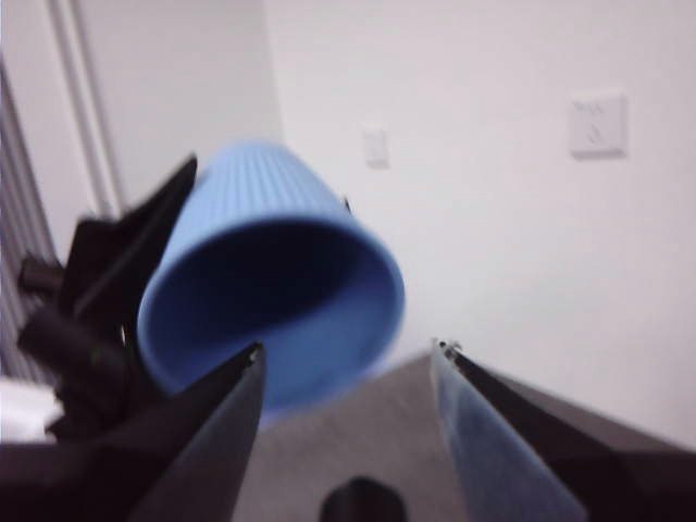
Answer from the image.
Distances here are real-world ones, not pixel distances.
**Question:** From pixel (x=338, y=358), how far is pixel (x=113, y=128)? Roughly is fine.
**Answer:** 1284 millimeters

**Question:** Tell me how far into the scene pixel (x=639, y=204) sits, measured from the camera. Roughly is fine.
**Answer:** 699 millimeters

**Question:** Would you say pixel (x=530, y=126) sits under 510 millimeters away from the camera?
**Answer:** nope

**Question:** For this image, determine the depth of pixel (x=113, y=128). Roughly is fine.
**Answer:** 1261 millimeters

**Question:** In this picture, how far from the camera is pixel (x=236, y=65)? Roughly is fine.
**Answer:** 1284 millimeters

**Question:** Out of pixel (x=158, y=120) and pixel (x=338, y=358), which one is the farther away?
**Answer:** pixel (x=158, y=120)

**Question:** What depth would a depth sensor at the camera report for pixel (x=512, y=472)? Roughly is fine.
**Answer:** 88 millimeters

